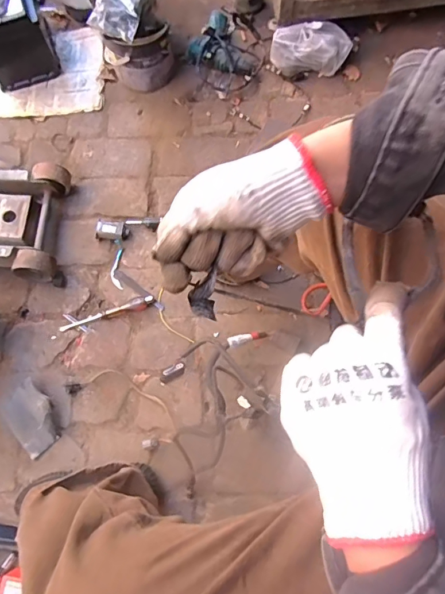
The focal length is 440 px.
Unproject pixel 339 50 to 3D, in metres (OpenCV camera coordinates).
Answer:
(0.278, -0.588, 1.049)

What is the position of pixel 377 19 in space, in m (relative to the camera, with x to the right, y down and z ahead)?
(0.377, -0.676, 1.076)

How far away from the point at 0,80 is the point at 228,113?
56.2 centimetres

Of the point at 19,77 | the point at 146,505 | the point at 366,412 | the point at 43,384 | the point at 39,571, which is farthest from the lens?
the point at 19,77

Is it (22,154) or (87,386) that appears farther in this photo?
(22,154)

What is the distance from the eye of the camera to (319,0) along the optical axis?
3.284 feet

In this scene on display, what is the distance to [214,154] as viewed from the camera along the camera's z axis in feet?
3.472

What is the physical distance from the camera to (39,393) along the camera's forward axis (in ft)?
2.884

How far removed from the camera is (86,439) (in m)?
0.887

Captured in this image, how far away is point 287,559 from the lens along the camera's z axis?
1.369 ft

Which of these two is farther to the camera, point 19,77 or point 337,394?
point 19,77

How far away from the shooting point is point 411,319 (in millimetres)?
494

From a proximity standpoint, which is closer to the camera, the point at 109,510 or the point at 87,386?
the point at 109,510

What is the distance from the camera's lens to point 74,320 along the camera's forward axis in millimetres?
951

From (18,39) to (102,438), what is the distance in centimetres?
89.6

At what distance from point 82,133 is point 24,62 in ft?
0.668

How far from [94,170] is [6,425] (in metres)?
0.603

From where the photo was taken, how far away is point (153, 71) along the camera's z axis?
41.11 inches

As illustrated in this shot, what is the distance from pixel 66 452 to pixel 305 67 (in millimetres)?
1035

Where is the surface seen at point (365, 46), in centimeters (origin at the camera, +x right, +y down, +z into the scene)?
(35.7, -62.6, 110.4)

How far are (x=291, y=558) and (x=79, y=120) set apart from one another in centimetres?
103.6

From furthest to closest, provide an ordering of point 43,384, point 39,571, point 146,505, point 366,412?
point 43,384
point 146,505
point 39,571
point 366,412

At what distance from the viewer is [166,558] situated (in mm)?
412
